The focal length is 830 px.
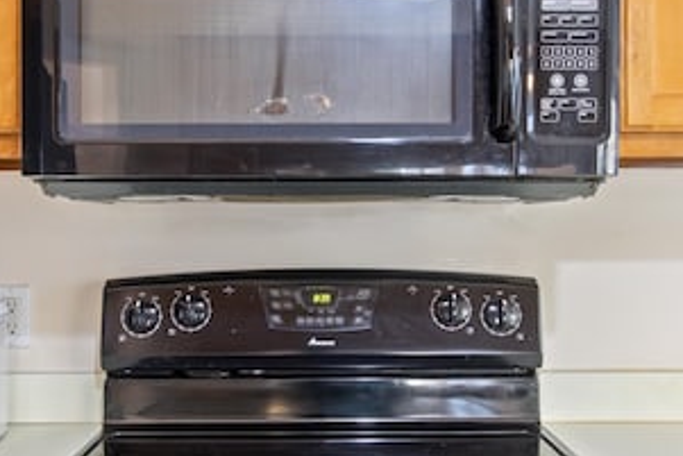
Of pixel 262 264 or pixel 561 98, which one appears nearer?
pixel 561 98

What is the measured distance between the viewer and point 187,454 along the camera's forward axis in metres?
1.23

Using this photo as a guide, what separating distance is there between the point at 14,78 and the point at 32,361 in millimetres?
547

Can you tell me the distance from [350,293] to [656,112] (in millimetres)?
517

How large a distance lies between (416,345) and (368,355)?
0.07 meters

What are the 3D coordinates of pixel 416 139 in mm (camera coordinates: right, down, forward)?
(93, -109, 1033)

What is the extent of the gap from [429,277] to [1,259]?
752 mm

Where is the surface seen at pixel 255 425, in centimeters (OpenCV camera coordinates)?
(-13, 30, 128)

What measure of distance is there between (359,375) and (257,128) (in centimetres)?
44

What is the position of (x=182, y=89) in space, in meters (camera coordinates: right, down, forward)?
(-0.20, -0.17, 1.05)

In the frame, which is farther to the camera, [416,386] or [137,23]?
[416,386]

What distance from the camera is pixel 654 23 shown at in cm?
113

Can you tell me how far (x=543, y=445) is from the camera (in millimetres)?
1312

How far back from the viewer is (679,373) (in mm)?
1442

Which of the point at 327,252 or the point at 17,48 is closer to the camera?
the point at 17,48

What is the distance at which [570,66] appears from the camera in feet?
3.37

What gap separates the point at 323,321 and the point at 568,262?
469 millimetres

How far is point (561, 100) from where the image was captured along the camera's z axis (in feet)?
3.37

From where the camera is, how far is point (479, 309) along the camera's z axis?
50.5 inches

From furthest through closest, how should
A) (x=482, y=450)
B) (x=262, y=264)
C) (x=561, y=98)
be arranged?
(x=262, y=264) > (x=482, y=450) > (x=561, y=98)

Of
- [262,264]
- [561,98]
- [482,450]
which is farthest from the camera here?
[262,264]

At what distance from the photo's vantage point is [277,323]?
1287 mm

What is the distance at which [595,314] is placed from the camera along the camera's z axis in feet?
4.79
